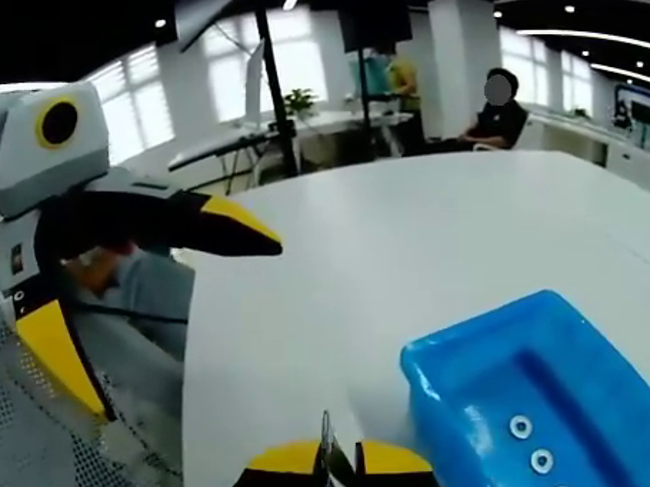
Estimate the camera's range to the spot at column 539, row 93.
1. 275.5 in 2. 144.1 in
2
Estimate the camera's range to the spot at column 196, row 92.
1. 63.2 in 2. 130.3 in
2
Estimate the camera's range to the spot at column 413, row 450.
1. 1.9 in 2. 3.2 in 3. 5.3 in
3
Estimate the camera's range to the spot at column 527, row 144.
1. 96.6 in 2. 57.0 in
1
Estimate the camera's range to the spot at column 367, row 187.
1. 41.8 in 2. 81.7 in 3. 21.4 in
3
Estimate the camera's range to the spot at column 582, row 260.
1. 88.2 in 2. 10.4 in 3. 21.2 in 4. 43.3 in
2
